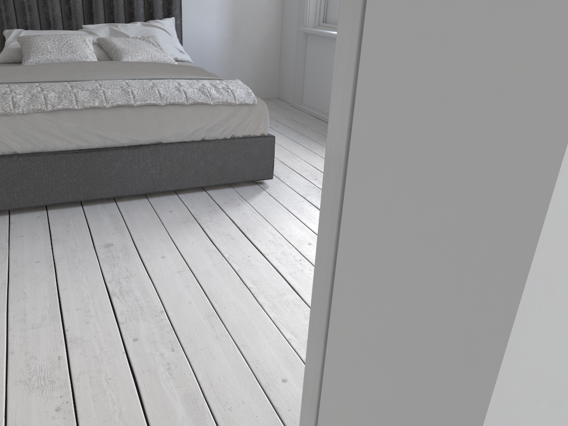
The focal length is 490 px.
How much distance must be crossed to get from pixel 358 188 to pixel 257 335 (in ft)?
4.40

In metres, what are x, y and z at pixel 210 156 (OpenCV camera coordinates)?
(-0.43, -0.32, 2.87)

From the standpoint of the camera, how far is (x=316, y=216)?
273 cm

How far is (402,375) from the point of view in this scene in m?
0.48

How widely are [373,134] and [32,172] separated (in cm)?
241

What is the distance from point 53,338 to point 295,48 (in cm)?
418

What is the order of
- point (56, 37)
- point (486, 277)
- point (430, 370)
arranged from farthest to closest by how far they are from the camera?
point (56, 37) → point (430, 370) → point (486, 277)

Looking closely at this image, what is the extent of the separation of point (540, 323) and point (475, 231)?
8 centimetres

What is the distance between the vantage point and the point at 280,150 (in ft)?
12.5

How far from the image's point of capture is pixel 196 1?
4918 millimetres

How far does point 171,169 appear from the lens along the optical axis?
2791 millimetres

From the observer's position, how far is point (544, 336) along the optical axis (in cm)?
38

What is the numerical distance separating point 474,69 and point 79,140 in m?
2.48

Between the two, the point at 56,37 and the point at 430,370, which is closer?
the point at 430,370

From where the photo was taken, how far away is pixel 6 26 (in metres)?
3.87

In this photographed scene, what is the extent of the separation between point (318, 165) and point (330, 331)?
299 cm

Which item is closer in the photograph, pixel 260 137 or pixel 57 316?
pixel 57 316

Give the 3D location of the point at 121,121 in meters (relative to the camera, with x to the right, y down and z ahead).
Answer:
(-0.84, -0.46, 2.55)

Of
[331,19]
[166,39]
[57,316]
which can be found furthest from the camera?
[331,19]

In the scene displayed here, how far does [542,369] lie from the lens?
399 mm

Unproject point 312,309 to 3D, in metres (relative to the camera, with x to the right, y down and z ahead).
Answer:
(0.04, 0.13, 0.65)

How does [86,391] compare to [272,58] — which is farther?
[272,58]

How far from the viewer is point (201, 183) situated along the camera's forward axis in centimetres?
291
